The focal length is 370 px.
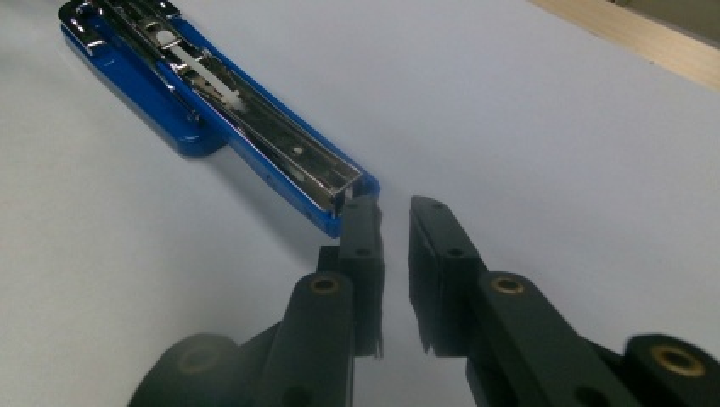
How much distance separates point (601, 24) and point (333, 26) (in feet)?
0.73

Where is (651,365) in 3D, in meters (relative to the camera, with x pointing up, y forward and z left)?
(-0.024, 0.053, -0.042)

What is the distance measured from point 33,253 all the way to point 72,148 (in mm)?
53

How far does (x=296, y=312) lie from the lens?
0.06 metres

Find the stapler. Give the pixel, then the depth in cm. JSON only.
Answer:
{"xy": [213, 109], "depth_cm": 14.9}

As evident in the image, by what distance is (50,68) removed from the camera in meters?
0.20

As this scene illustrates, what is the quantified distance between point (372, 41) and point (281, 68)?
0.06m

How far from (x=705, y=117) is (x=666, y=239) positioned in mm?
102

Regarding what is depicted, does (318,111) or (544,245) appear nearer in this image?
(544,245)

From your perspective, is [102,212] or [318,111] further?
[318,111]

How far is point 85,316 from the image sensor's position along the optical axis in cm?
13.1

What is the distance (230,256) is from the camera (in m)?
0.15

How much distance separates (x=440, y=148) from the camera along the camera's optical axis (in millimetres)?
187

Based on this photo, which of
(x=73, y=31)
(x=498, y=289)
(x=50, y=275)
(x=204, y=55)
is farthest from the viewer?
(x=73, y=31)

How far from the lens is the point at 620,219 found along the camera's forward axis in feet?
0.56

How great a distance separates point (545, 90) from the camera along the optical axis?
21.7 centimetres

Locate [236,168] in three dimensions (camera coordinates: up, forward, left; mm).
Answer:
(16, 170, 57)

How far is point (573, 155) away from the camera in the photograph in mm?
191
